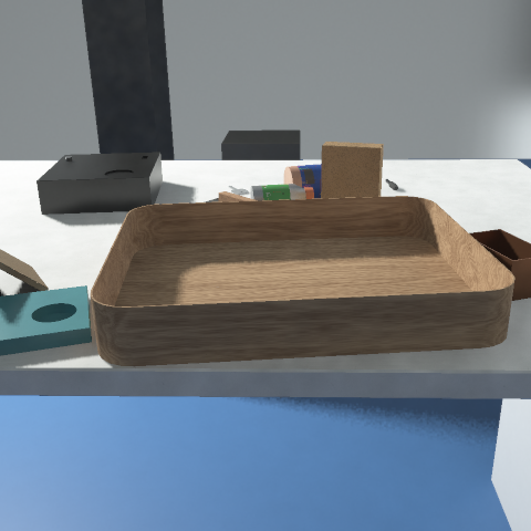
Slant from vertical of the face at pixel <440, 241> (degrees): 0
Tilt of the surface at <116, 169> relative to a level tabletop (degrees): 2
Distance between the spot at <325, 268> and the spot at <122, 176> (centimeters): 40.7
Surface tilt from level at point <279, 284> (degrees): 0
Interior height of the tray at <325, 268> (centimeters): 5.8
